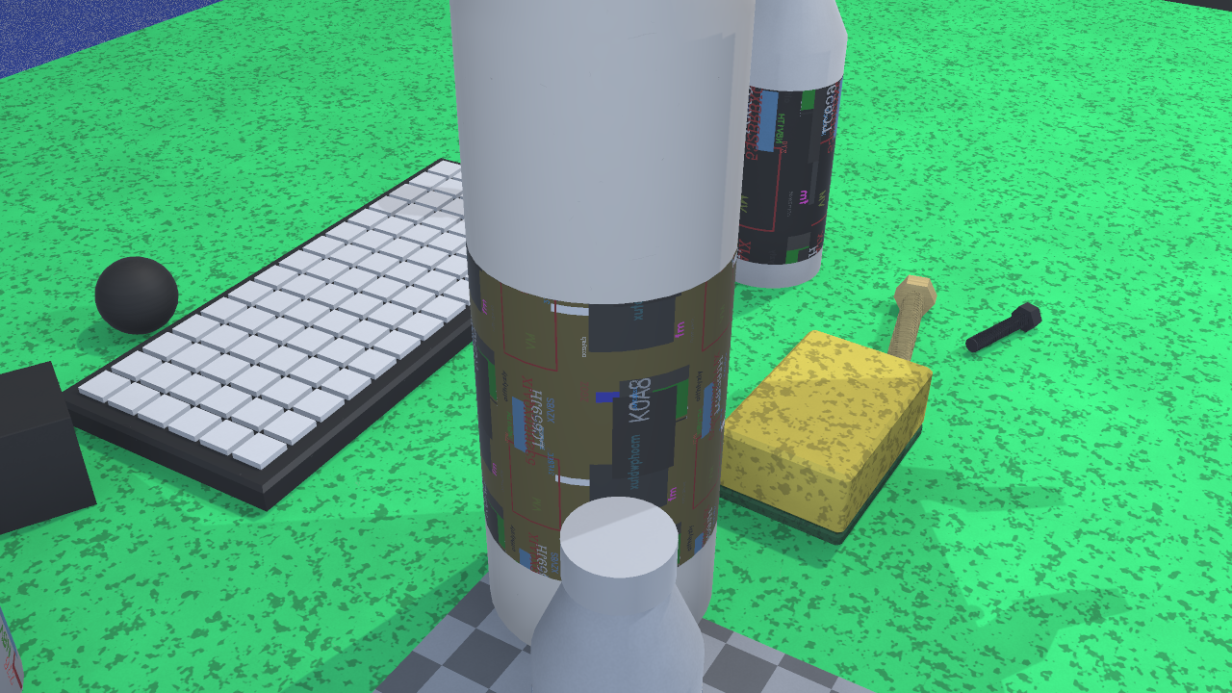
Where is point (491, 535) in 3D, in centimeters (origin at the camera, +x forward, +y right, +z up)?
(44.1, -4.6, -6.9)

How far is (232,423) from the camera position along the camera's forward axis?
532mm

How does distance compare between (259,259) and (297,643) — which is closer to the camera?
(297,643)

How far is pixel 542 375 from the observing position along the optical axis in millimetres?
374

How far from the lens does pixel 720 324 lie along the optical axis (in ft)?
1.26

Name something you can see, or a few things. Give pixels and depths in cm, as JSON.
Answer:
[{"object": "sponge", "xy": [823, 434], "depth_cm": 49.7}]

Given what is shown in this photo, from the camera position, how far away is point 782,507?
1.641ft

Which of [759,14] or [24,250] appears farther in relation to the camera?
[24,250]

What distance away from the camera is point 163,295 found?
1.983ft

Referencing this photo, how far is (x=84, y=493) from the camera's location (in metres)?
0.51

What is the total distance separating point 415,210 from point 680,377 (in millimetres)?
362

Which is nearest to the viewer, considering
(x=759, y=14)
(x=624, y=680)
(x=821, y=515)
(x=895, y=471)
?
(x=624, y=680)

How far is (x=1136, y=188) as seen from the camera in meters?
0.77

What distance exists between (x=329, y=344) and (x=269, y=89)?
382mm

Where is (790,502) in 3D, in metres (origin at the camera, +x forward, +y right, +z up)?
(0.496, 0.072, -0.064)

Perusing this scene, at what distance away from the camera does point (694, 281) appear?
36.2 centimetres

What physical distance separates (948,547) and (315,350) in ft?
1.00

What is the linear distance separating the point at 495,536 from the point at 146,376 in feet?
0.73
